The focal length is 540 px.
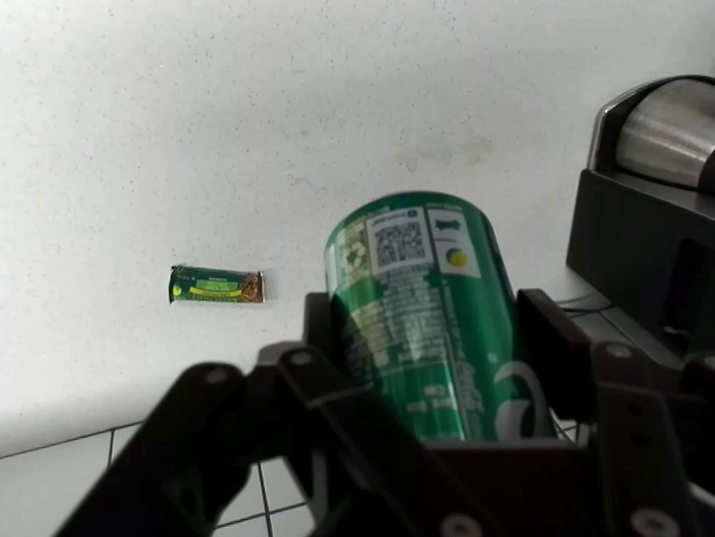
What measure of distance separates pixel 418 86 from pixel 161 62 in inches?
11.68

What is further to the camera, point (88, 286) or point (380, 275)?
point (88, 286)

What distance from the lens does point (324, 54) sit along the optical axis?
608mm

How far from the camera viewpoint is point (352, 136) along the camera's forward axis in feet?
2.190

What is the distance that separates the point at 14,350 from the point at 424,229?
2.326 feet

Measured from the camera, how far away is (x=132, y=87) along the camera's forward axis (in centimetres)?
56.6

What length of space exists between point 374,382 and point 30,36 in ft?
1.844

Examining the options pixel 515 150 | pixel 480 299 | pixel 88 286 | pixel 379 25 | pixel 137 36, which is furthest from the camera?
pixel 515 150

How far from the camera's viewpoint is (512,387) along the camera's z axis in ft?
0.446

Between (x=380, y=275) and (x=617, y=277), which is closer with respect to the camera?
(x=380, y=275)

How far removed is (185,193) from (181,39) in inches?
6.86

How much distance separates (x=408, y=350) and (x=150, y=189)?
1.853ft

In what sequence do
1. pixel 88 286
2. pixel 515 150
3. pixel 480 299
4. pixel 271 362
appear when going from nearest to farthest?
pixel 271 362 < pixel 480 299 < pixel 88 286 < pixel 515 150

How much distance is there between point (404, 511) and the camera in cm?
7.3

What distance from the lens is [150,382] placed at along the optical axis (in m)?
0.767

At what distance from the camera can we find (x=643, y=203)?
2.307ft

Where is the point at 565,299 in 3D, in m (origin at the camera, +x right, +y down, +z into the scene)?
(0.341, 0.051, 0.918)

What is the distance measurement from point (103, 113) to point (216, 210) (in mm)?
167

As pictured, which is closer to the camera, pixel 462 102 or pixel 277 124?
pixel 277 124

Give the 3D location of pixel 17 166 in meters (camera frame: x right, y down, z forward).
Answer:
(-0.371, -0.111, 0.572)

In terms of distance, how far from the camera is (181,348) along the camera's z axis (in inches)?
29.65

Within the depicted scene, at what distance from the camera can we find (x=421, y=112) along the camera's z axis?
677 millimetres

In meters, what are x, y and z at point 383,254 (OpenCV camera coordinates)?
(0.007, -0.004, 0.154)
